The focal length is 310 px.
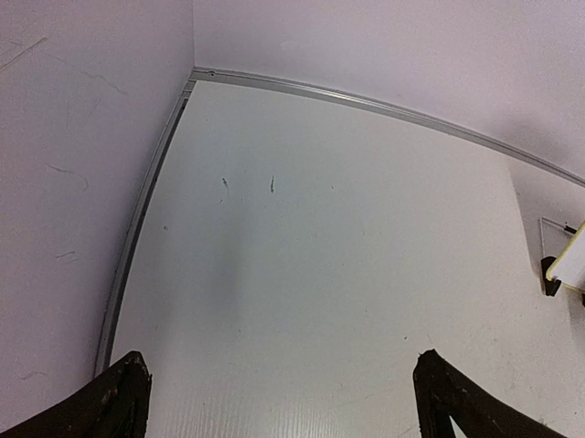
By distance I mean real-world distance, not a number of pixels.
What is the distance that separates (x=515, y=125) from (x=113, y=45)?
2.430ft

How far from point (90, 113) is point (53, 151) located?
2.34 inches

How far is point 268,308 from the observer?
0.341 m

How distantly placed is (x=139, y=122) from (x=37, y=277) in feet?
0.749

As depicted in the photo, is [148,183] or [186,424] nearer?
[186,424]

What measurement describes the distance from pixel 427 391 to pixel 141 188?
0.397 metres

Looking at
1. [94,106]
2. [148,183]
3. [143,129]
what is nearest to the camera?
[94,106]

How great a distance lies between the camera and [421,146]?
0.504 metres

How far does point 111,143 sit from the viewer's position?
287 mm

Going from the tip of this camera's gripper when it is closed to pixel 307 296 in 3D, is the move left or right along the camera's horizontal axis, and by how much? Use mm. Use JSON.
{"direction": "right", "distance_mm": 26}

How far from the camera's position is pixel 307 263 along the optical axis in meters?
0.374

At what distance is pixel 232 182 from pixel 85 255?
21.1 centimetres

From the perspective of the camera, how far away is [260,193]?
1.338 ft

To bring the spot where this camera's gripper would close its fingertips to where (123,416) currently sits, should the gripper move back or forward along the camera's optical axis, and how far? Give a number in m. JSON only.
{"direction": "back", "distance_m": 0.021}

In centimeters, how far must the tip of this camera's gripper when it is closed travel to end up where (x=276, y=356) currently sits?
24.7

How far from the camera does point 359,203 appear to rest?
425 millimetres

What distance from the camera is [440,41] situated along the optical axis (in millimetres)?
422

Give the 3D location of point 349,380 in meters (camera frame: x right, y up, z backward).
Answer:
(0.074, -0.190, -0.315)

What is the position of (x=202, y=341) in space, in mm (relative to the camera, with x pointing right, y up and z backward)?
(-90, -140, -312)

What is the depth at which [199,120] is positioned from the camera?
451mm

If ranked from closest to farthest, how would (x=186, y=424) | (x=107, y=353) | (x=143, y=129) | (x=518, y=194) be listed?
(x=186, y=424)
(x=107, y=353)
(x=143, y=129)
(x=518, y=194)

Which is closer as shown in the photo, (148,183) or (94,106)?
(94,106)

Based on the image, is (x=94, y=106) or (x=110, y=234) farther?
(x=110, y=234)

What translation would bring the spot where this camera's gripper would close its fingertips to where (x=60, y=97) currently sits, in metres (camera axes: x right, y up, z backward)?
(-0.170, 0.140, -0.088)

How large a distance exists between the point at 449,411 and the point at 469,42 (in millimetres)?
554

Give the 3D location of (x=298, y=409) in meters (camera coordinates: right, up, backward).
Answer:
(0.015, -0.213, -0.293)

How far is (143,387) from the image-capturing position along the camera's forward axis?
0.087 m
